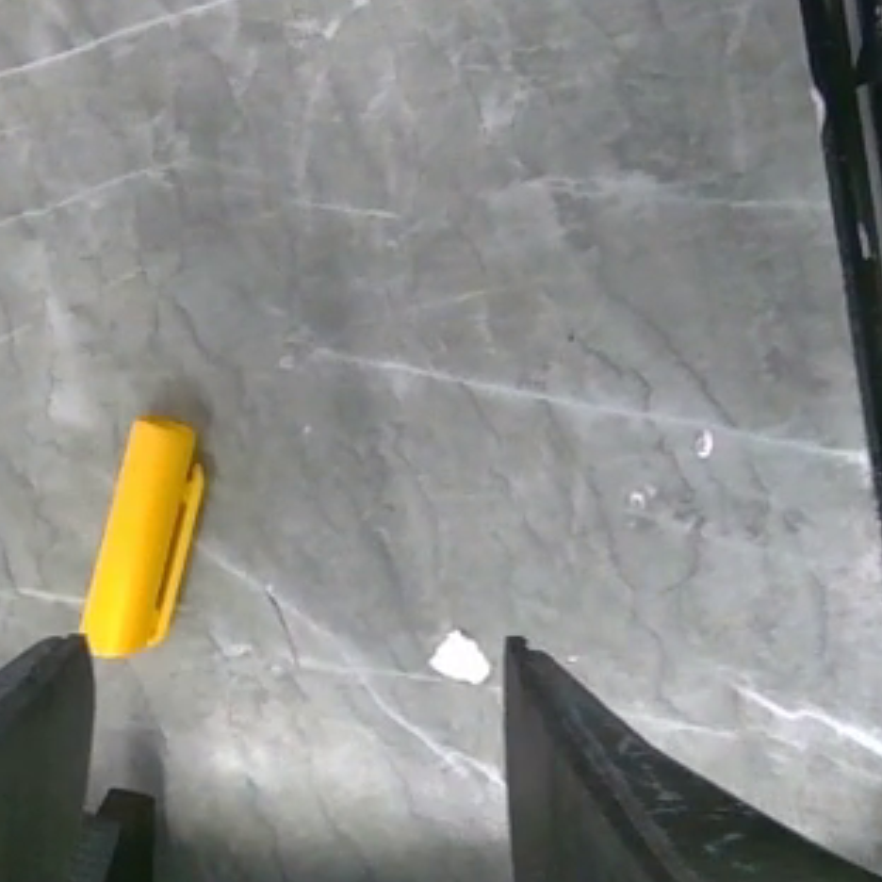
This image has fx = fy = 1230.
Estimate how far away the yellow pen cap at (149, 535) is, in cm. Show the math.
Actual size ≈ 4.1 cm
Edges: (118, 656), (178, 423)
Apparent size = √((178 − 118)² + (656 − 423)²) = 241 px
Distance from the camera = focal length × actual size / apparent size = 1230 × 4.1 / 241 = 20.9 cm
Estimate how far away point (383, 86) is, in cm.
19.8
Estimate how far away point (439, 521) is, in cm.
20.9
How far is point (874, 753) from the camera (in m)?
0.21
